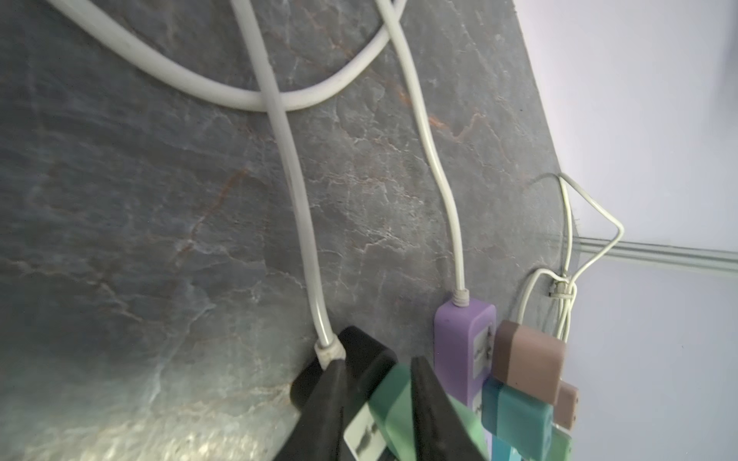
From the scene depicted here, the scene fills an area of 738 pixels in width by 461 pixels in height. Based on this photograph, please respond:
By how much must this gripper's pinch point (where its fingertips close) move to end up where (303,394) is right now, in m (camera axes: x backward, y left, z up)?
(-0.034, 0.034, -0.027)

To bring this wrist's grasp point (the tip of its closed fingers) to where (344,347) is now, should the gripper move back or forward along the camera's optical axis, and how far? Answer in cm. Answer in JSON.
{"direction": "forward", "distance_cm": 4.6}

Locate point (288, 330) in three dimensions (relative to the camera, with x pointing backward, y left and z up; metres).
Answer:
(-0.128, 0.042, -0.048)

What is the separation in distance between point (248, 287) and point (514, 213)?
31.1 centimetres

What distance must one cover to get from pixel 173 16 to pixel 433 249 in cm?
18.6

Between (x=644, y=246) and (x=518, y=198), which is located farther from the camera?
(x=644, y=246)

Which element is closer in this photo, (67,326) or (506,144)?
(67,326)

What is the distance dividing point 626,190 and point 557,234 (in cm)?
15.7

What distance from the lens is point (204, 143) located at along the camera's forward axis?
9.8cm

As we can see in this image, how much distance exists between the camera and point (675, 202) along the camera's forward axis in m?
0.471

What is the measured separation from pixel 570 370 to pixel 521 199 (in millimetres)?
555

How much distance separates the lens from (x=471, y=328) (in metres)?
0.196

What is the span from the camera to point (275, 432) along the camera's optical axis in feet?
0.420

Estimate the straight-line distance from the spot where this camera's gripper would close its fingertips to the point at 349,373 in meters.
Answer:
0.039

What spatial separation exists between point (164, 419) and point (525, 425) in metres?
0.228

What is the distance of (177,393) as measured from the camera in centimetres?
9.9

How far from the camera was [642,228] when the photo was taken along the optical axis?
0.572 m

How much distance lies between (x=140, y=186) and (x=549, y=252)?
0.525m

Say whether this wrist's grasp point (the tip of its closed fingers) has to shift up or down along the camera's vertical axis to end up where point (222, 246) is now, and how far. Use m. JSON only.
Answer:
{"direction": "up", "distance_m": 0.043}

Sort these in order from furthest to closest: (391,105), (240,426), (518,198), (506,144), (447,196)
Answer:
(518,198) > (506,144) > (447,196) > (391,105) > (240,426)

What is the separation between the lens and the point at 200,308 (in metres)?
0.102

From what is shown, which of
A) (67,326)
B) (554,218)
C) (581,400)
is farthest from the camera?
(581,400)

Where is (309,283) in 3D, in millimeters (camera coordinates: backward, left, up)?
(-120, 30, -25)

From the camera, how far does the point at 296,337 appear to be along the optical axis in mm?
132

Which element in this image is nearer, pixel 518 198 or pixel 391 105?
pixel 391 105

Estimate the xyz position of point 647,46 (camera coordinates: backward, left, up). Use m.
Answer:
(-0.284, -0.300, 0.185)

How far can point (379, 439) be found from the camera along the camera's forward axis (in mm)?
136
